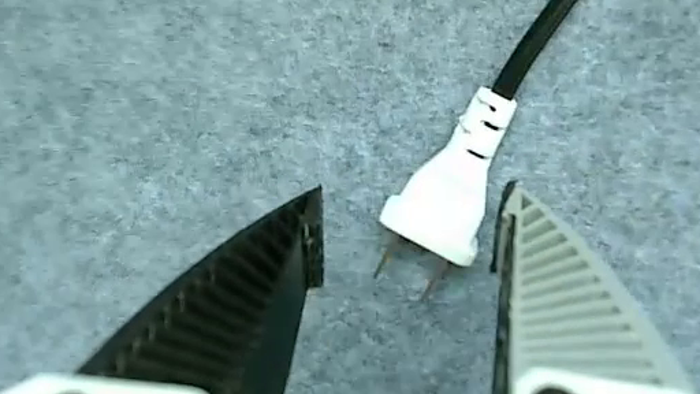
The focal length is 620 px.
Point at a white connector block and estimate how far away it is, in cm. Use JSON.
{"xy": [438, 212], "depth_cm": 17.4}
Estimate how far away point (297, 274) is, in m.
0.12
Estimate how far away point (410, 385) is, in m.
0.19
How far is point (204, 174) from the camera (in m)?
0.20
